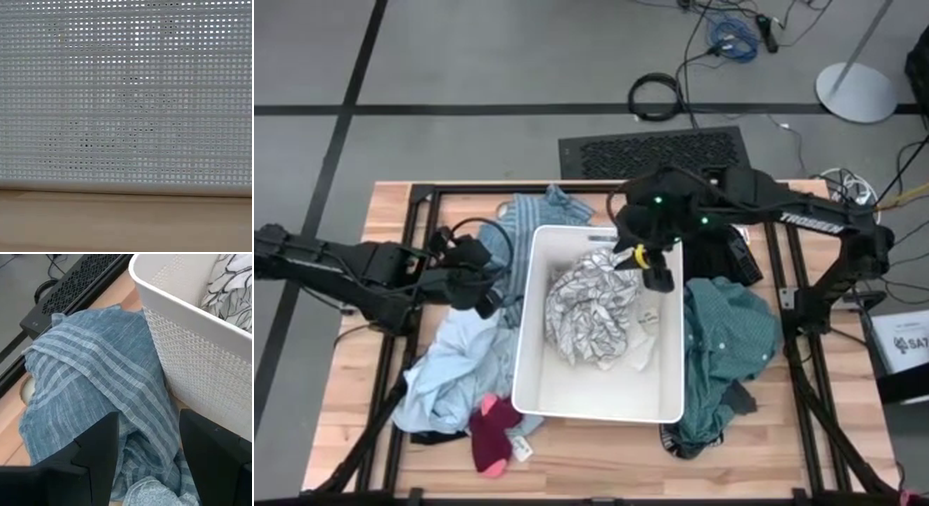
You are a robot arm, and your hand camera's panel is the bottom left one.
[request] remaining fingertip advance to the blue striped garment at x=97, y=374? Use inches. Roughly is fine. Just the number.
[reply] 5
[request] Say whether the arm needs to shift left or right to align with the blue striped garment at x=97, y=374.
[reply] left
